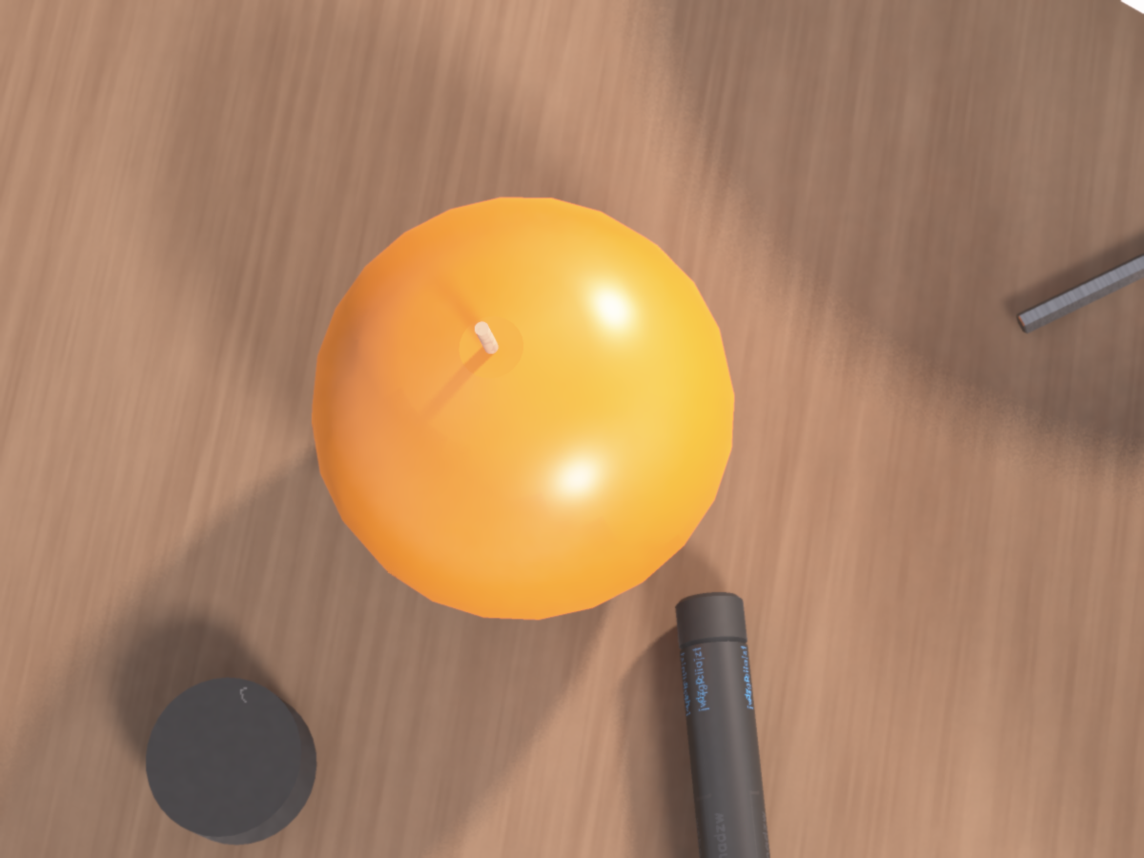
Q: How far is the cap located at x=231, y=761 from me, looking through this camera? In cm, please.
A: About 47.2 centimeters.
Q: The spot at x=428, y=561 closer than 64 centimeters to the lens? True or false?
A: True.
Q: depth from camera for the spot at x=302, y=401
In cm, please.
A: About 50.6 centimeters.
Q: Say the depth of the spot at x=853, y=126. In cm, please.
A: About 50.8 centimeters.
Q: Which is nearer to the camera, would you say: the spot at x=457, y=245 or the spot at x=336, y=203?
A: The spot at x=457, y=245.
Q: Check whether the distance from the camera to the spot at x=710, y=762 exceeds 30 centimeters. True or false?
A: True.
